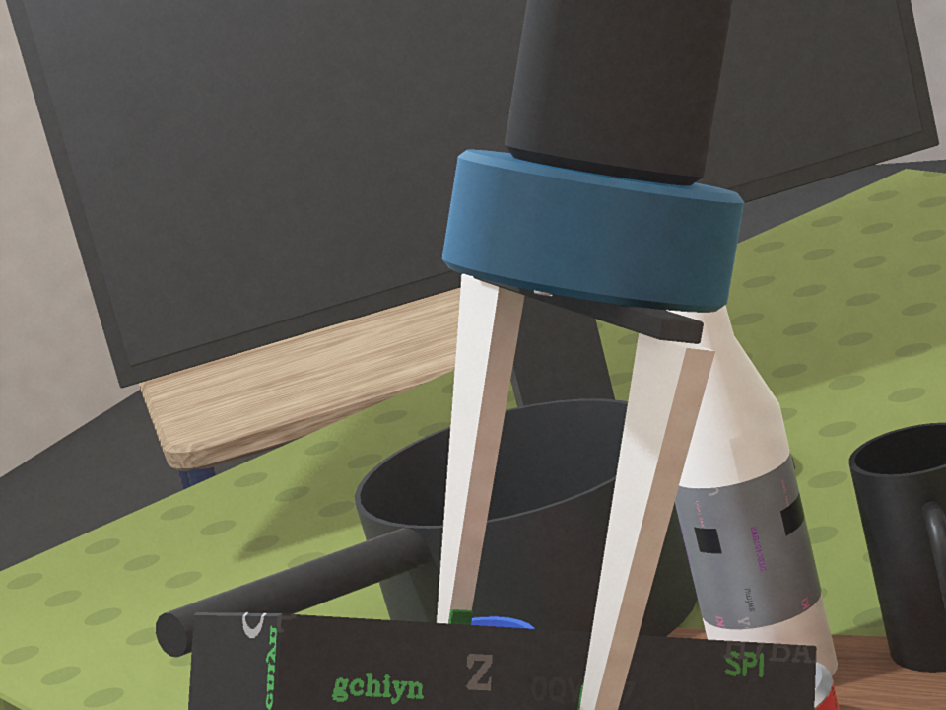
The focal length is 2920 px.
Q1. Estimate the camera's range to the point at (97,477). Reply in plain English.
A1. The depth of the point at (97,477) is 14.8 feet.

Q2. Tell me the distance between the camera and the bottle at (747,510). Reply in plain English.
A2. The bottle at (747,510) is at a depth of 4.6 feet.

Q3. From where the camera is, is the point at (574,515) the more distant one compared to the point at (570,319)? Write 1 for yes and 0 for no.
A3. 0

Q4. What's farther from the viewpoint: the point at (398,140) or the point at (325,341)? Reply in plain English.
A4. Of the point at (398,140) and the point at (325,341), the more remote from the camera is the point at (325,341).

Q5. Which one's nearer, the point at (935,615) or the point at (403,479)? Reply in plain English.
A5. Between the point at (935,615) and the point at (403,479), the one more in the foreground is the point at (935,615).

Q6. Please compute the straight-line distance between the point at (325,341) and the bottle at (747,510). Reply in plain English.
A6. Between the point at (325,341) and the bottle at (747,510), the distance is 6.2 feet.

